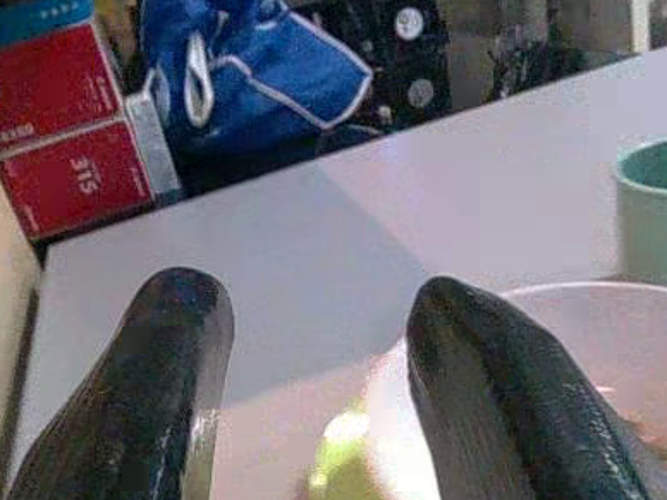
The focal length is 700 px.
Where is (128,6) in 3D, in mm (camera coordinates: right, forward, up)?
(-253, 834, 301)

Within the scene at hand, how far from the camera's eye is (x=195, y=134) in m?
0.81

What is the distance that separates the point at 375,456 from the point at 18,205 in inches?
23.42

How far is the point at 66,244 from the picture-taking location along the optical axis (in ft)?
2.24

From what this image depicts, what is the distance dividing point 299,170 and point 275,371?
1.167ft

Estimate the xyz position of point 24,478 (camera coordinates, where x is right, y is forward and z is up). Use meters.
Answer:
(-0.028, 0.061, -0.021)

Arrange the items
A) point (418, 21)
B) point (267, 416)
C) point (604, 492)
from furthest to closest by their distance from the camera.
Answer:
point (418, 21), point (267, 416), point (604, 492)

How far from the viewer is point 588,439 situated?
6.4 centimetres

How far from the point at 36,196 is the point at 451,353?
0.71 meters

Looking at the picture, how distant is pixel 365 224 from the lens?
57.9 cm

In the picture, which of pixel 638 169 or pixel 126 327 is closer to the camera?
pixel 126 327

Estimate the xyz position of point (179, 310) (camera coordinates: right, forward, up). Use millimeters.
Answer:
(-18, 82, -7)

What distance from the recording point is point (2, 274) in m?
0.60

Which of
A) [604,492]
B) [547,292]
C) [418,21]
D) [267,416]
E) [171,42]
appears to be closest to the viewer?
[604,492]

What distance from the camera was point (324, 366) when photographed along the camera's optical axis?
0.41 meters

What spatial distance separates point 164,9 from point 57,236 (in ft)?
0.95

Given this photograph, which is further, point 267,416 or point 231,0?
point 231,0

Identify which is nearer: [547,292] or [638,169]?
[547,292]

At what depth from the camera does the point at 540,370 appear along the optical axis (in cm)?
7.2

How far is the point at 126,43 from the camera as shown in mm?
848

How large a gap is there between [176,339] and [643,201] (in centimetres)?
34.0

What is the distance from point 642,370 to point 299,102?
23.87 inches

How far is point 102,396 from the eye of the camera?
0.07 metres
